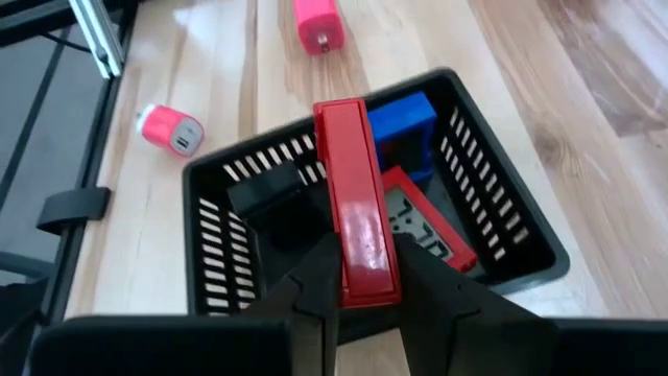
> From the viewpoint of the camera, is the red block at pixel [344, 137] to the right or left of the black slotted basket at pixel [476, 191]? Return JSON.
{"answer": "left"}
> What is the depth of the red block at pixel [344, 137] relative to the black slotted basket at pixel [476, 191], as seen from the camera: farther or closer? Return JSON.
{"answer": "closer"}
